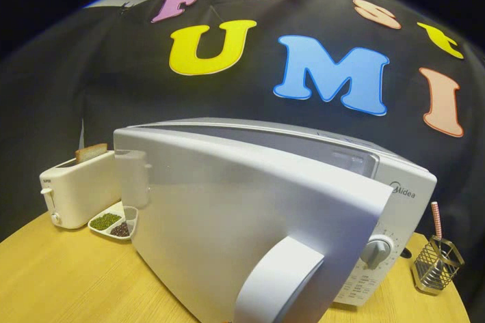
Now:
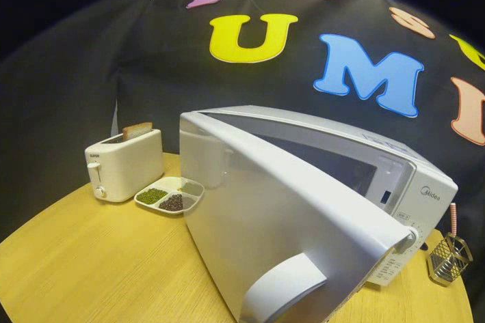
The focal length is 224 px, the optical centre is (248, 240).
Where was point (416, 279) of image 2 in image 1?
[400, 292]
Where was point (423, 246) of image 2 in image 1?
[404, 253]
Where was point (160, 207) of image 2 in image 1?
[112, 233]
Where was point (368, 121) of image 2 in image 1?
[331, 123]
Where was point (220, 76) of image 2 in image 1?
[179, 91]
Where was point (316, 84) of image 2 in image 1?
[276, 90]
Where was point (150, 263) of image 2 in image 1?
[97, 292]
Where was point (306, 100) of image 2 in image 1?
[266, 108]
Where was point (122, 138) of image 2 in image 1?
[76, 161]
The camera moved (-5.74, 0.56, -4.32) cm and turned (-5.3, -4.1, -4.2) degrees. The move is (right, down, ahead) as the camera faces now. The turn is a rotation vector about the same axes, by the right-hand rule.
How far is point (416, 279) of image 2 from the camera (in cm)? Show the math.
In image 1: (400, 292)
Lens distortion: too large to triangulate
Depth by eye: about 38.4 cm
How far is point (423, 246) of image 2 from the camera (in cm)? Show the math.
In image 1: (404, 253)
Lens distortion: too large to triangulate
Depth by eye: about 48.3 cm
